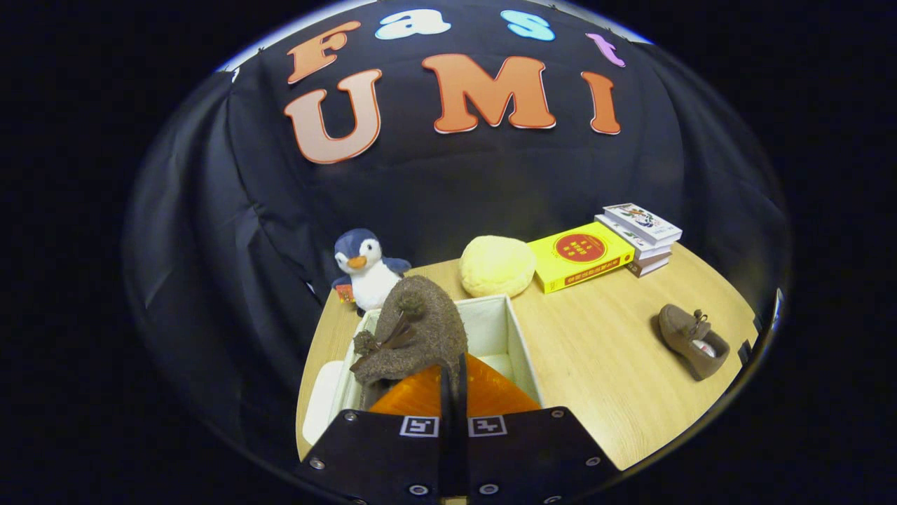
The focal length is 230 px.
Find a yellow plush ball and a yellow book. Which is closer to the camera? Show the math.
Yellow plush ball: at (496, 261), depth ≈ 42.9 cm
Yellow book: at (584, 251), depth ≈ 49.7 cm
Comparison: 42.9 < 49.7
Answer: yellow plush ball
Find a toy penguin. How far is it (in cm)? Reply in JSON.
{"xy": [375, 272], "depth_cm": 44.4}
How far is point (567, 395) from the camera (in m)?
0.261
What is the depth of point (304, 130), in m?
0.456
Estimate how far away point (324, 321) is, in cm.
49.8
